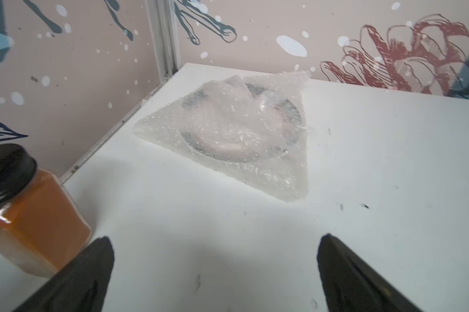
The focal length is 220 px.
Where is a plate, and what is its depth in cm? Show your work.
Location: (241, 127)
Endpoints: (136, 135), (306, 136)
Apparent size = √((306 - 136)² + (136 - 135)²) = 170 px
Actual size ≈ 24.1 cm
Distance = focal length × actual size / apparent size = 220 × 24.1 / 170 = 31.2 cm
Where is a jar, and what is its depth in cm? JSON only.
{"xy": [14, 212], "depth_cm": 14.1}
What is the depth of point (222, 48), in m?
0.440
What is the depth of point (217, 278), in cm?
17.9
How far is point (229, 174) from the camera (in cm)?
25.6
